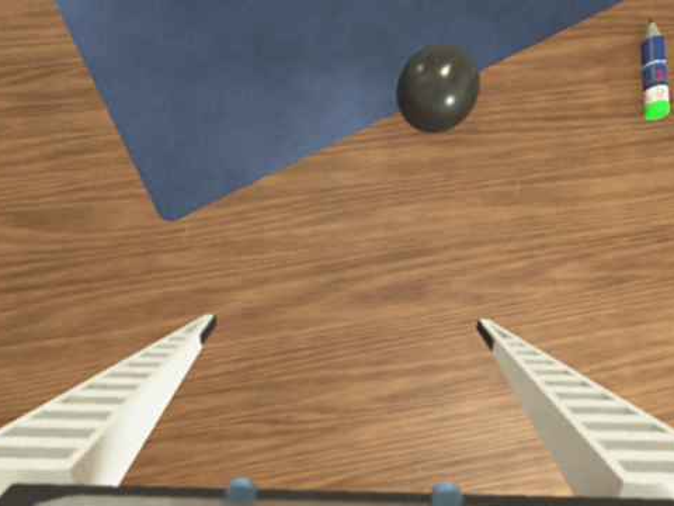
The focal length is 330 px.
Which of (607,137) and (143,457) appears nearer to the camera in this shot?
(143,457)

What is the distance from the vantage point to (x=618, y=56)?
1.049ft

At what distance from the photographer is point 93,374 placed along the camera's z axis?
0.264 meters

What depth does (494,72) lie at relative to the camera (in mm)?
313

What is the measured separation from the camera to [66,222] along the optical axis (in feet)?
0.921

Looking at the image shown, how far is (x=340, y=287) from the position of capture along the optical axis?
0.280 m

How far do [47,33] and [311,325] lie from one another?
357mm

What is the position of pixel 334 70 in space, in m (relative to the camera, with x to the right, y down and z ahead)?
(-0.002, -0.170, 0.308)

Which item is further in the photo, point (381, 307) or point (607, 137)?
point (607, 137)

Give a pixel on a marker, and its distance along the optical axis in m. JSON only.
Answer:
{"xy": [653, 73], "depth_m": 0.302}

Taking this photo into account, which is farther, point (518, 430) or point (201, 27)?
point (201, 27)

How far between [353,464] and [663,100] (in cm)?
42.1

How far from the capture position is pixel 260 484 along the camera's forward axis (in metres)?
0.256

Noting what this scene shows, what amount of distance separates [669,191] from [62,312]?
21.36 inches

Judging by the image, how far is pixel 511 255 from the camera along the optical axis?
0.945 ft

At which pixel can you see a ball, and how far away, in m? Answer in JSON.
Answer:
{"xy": [438, 87], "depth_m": 0.241}

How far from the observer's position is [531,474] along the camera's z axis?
0.862ft

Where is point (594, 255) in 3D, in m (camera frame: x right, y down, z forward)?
(0.231, 0.002, 0.290)

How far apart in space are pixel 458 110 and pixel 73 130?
1.072ft
